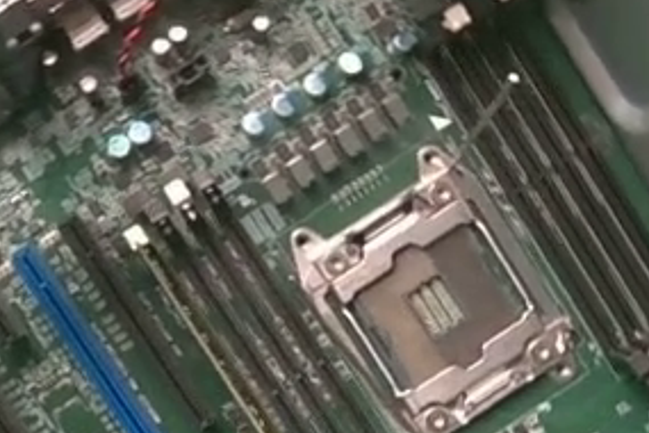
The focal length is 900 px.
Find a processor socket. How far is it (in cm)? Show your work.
Location: (442, 308)
Endpoints: (377, 211), (498, 401)
Span in the image = √((498 - 377)² + (401 - 211)²) = 225 px
True span ≈ 8.4 cm
Distance from the camera = focal length · true span / span in the image = 900 · 8.4 / 225 = 33.6 cm
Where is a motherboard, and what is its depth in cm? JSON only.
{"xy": [315, 274], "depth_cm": 33.2}
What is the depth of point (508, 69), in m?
0.329
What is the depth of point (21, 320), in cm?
33.2
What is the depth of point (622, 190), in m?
0.331
